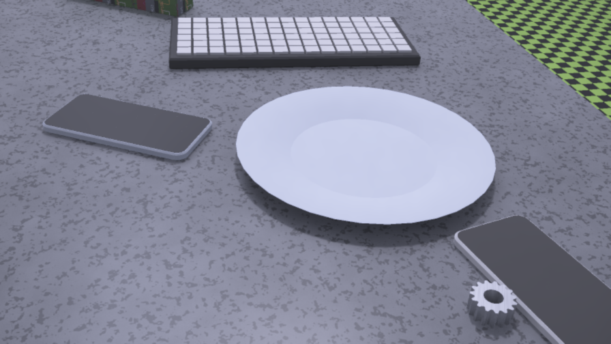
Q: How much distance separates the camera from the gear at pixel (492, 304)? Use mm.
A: 460
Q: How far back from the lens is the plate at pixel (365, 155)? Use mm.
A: 633
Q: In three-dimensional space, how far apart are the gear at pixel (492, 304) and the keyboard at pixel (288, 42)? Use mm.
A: 458
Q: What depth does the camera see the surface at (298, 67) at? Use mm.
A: 797
